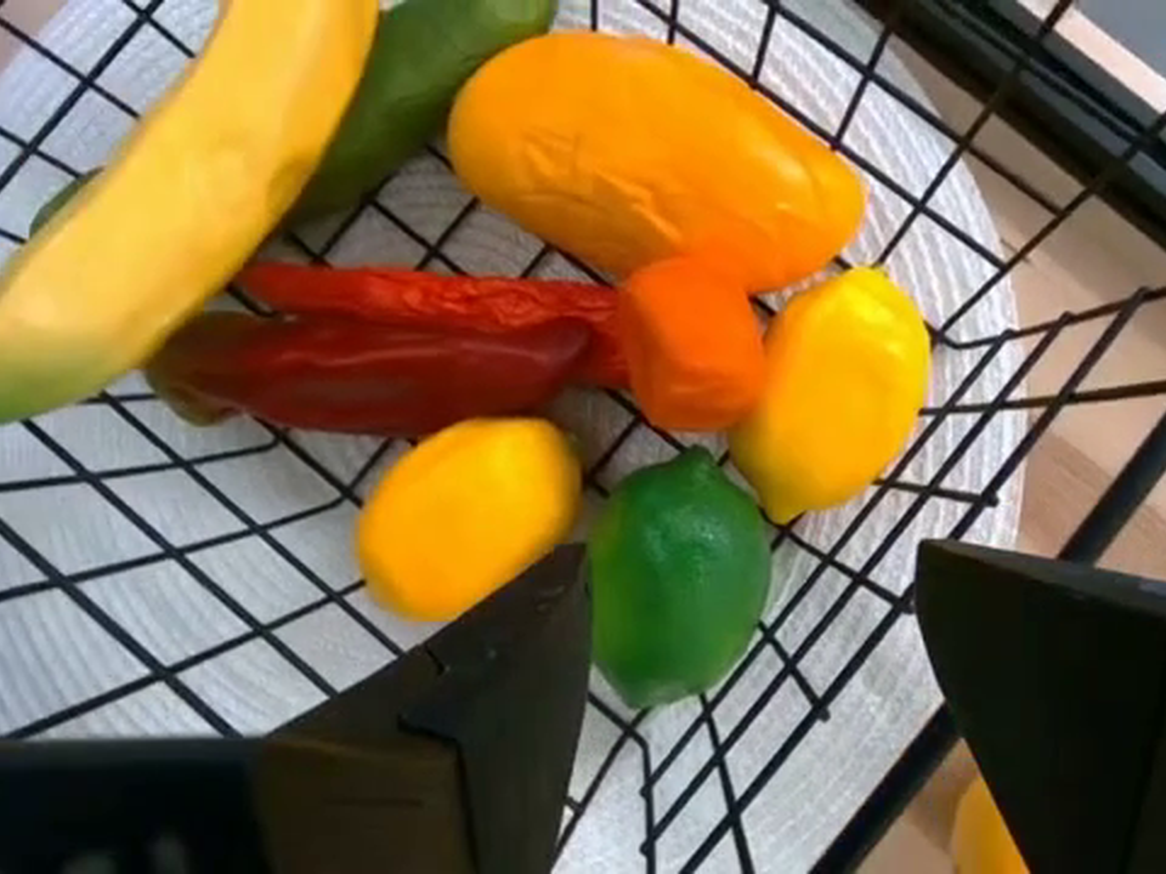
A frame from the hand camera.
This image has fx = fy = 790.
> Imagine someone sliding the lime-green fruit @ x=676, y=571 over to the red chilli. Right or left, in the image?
left
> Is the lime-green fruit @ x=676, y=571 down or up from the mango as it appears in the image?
down
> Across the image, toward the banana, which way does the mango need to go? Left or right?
left
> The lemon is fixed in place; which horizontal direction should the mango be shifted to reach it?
right
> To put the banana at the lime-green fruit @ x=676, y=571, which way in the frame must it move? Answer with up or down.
down
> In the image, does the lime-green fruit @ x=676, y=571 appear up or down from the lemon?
down
